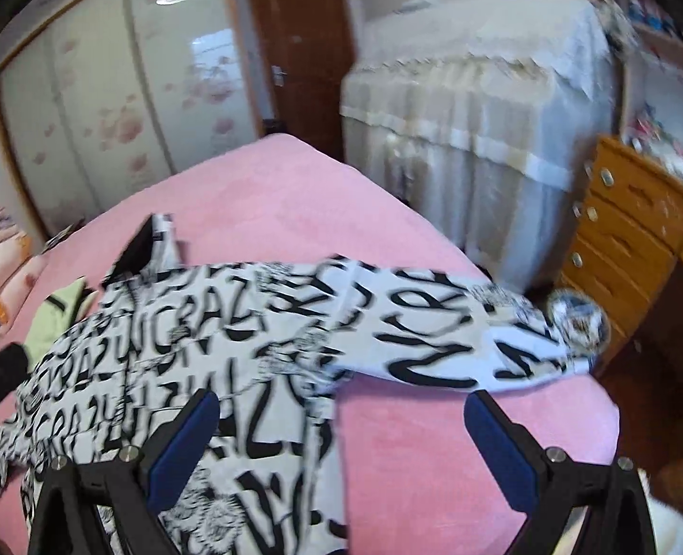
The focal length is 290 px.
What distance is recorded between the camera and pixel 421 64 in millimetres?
981

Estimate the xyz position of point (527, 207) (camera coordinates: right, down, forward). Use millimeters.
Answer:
(570, -231, 751)

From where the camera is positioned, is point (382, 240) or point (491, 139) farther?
point (491, 139)

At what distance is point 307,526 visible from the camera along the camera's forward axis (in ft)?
0.603

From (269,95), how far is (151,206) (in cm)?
190.1

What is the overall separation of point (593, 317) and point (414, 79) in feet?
3.712

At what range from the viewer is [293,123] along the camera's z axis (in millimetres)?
2506

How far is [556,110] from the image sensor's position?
535 mm

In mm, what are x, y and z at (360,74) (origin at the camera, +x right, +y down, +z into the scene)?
(113, -1233, 1450)

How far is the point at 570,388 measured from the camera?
9.42 inches

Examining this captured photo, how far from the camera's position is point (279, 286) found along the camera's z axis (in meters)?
0.425

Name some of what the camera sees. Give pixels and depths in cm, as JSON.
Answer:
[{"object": "bed", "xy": [412, 455], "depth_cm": 22.9}, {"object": "jacket", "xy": [226, 359], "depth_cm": 34.4}]

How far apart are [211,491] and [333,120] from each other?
301.1 cm

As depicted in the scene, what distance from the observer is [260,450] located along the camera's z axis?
247 millimetres

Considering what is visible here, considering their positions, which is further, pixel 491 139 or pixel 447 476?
pixel 491 139

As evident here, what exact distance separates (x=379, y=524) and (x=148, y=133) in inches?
92.55

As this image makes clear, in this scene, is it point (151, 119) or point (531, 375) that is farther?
point (151, 119)

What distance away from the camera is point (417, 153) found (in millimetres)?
1105
